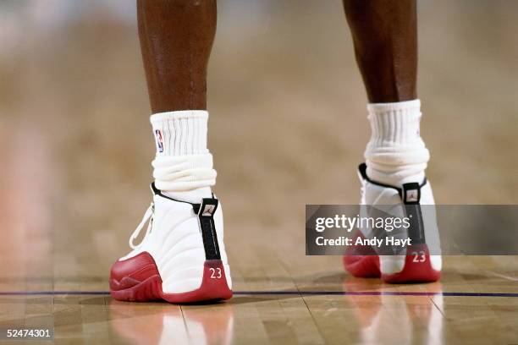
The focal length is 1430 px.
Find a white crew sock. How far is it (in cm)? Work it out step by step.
Pixel: (183, 155)
Edges: (176, 112), (190, 201)
Apparent span = √((190 - 176)² + (201 - 112)²) = 90 px
Real span ≈ 14.1 cm
Distance = focal length × real span / apparent span = 1430 × 14.1 / 90 = 224.0 cm
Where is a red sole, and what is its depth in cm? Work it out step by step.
Pixel: (156, 292)
Edges: (110, 292), (227, 284)
Apparent span = √((227 - 110)² + (292 - 284)²) = 117 px
Real span ≈ 18.1 cm
Distance = focal length × real span / apparent span = 1430 × 18.1 / 117 = 221.2 cm
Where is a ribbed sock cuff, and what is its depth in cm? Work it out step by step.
Pixel: (180, 132)
Edges: (153, 134), (206, 131)
Apparent span = √((206 - 153)² + (134 - 131)²) = 53 px
Real span ≈ 8.2 cm
Distance = focal length × real span / apparent span = 1430 × 8.2 / 53 = 221.2 cm
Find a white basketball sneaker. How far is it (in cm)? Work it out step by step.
Pixel: (175, 254)
Edges: (118, 299), (222, 217)
Apparent span = √((222 - 118)² + (299 - 217)²) = 132 px
Real span ≈ 20.6 cm
Distance = focal length × real span / apparent span = 1430 × 20.6 / 132 = 223.2 cm
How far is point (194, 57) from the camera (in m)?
2.22
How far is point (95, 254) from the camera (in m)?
2.69
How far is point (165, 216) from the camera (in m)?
2.25
